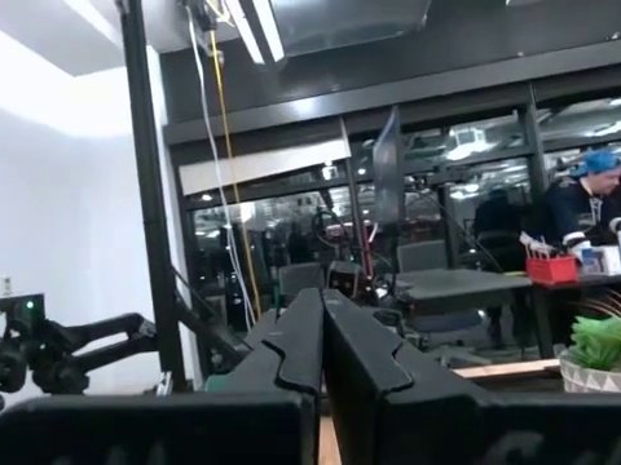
Prompt: If I'm looking through this camera, how far away is pixel column 176, row 30 in meters? Number only.
Response: 3.16

Prompt: how far away is pixel column 246, row 187 from the camera in this shot
Measure in meters. Number only.
Response: 3.52

Prompt: From the camera, how far is pixel column 180, row 158 in meters? Number only.
Response: 3.42

Prompt: Let me know how far beyond pixel column 5, row 35 pixel column 479, row 172 sits along the viewing direction. Measure in meters. Number only.
Response: 0.71

Prompt: So is pixel column 67, row 53 further from the camera than 1.6 m, would you say? Answer yes or no.
Response: Yes

Prompt: Pixel column 174, row 35 is less than 1.8 m from camera, true? Answer yes or no.
Response: No

Prompt: how far apart pixel column 246, row 187 and pixel column 180, row 158
Measure in meters. Number only.
Response: 0.60

